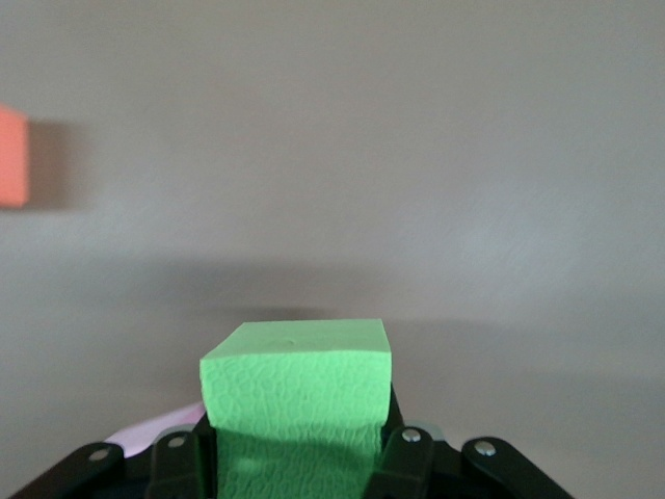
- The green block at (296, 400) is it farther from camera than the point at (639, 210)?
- No
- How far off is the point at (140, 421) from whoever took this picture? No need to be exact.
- Roughly 26 cm
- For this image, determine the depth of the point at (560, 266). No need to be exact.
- Roughly 25 cm
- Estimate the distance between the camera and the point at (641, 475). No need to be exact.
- Roughly 24 cm
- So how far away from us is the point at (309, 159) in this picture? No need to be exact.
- Roughly 26 cm
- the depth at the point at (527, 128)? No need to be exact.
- Roughly 25 cm
